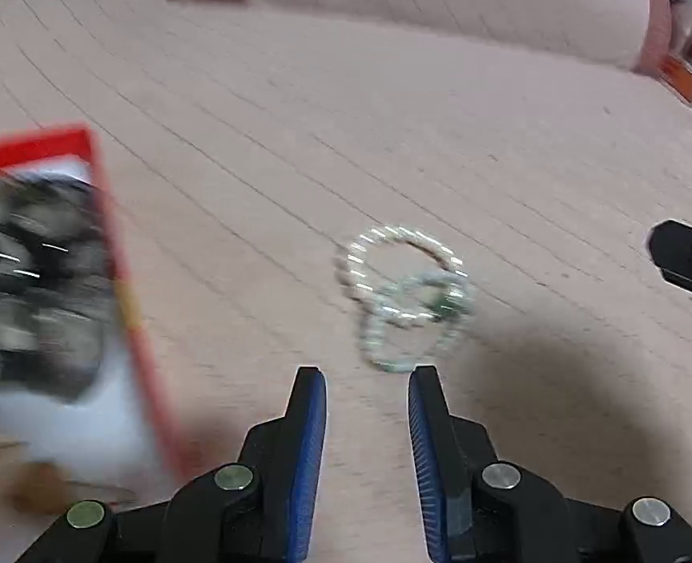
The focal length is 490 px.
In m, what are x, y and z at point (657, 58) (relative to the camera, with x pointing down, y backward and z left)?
(-0.375, -0.652, -0.529)

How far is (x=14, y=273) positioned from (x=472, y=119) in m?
0.37

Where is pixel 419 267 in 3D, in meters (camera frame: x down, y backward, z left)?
(-0.008, -0.272, -0.041)

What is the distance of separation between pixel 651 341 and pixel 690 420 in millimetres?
61

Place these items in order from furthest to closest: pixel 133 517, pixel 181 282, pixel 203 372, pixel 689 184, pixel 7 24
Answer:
1. pixel 689 184
2. pixel 7 24
3. pixel 181 282
4. pixel 203 372
5. pixel 133 517

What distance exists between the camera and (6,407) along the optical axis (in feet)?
0.52

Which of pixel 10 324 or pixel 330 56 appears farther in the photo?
pixel 330 56

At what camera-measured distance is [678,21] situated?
0.64 metres

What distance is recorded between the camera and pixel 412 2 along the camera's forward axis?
54.3cm

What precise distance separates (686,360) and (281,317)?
0.26 m

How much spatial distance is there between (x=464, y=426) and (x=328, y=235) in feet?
0.61

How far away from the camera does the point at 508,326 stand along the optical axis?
25.7cm

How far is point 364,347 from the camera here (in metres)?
0.23

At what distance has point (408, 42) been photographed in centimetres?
49.1

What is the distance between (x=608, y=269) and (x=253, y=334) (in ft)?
0.80

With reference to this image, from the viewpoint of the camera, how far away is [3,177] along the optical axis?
0.748 ft

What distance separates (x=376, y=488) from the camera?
7.27 inches

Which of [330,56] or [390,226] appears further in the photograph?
[330,56]

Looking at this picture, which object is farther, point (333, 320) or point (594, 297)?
point (594, 297)

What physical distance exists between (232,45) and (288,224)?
0.24 metres

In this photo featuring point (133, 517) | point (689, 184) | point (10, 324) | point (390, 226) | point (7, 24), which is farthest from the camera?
point (689, 184)

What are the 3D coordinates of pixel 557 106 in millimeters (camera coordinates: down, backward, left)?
(-186, -468, -225)

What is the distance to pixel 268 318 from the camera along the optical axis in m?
0.23
